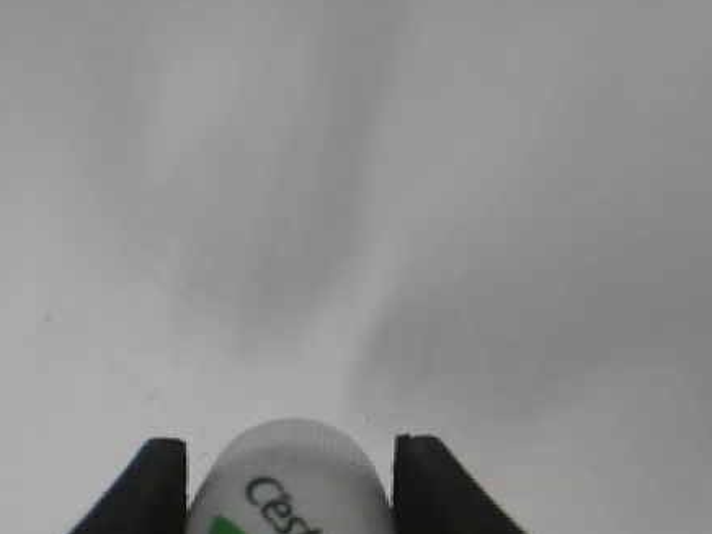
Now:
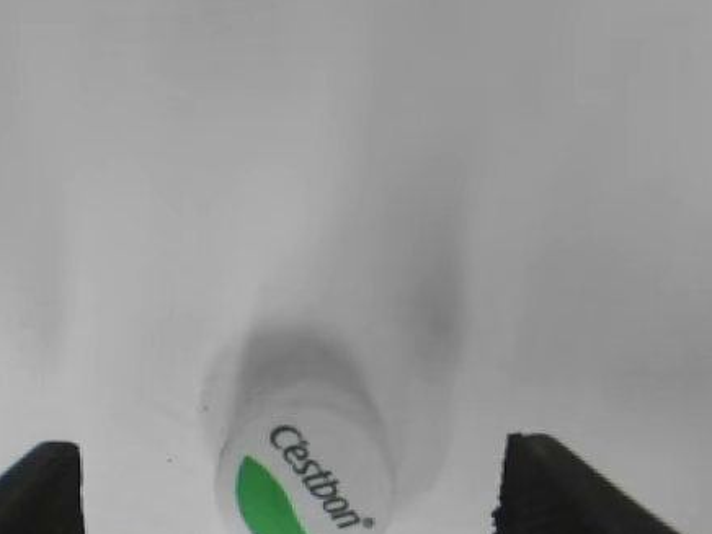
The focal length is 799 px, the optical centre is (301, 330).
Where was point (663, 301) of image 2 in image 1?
[675, 260]
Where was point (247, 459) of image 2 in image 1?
moved
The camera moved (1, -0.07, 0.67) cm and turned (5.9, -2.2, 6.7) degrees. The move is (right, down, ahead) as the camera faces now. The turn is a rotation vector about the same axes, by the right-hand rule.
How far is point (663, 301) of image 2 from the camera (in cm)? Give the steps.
Same point in image 1: (675, 260)
Lens distortion: small
With the camera's turn undone = (675, 260) rotated by (-5.9, 2.2, -6.7) degrees = (704, 296)
Disparity in x = 704 − 663 = 41 px
Pixels from centre = 704 − 301 = 403 px
Depth = (focal length × move right − pixels from centre × move ahead) / disparity = (799 × 1 − 403 × 0.67) / 41 = (799 − 270.01) / 41 = 528.99 / 41 = 12.9 cm
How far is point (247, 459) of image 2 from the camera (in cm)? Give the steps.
Same point in image 1: it moved, so can't triangulate
Depth ≈ 12.7 cm
